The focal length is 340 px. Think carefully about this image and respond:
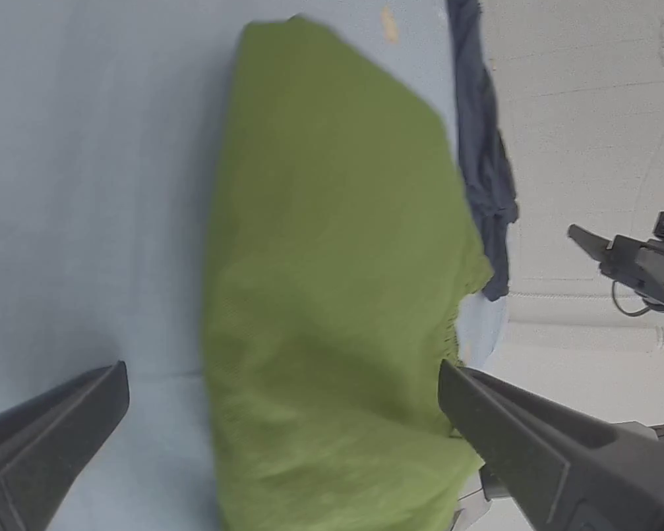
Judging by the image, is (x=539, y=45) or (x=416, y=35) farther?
(x=539, y=45)

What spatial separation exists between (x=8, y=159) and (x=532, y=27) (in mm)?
1201

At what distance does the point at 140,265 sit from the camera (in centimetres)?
9.4

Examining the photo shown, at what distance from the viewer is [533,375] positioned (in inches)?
33.43

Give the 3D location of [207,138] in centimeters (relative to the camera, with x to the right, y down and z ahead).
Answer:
(-4.4, -4.5, 11.0)

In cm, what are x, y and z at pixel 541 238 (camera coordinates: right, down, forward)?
(55.2, -5.3, 84.1)

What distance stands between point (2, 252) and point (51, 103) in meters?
0.041

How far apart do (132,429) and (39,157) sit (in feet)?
0.279

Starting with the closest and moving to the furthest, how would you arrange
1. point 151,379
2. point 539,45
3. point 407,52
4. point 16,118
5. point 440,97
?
1. point 16,118
2. point 151,379
3. point 407,52
4. point 440,97
5. point 539,45

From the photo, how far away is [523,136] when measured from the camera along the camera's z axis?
847 millimetres

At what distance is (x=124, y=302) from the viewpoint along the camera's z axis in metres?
0.090

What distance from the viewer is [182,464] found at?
0.109 meters

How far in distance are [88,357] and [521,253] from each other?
0.978 m

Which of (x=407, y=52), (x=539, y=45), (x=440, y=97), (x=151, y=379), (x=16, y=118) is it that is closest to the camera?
(x=16, y=118)

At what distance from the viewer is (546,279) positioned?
837 millimetres

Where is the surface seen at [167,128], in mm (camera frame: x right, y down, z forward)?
(-53, -44, 96)

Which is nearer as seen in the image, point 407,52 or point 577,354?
point 407,52

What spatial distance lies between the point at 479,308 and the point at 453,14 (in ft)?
1.617

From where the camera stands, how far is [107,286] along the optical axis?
85 mm

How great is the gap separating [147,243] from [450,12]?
606mm

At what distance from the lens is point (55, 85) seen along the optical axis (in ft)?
0.211

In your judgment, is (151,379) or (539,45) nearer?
(151,379)

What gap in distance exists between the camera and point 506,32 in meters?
0.835
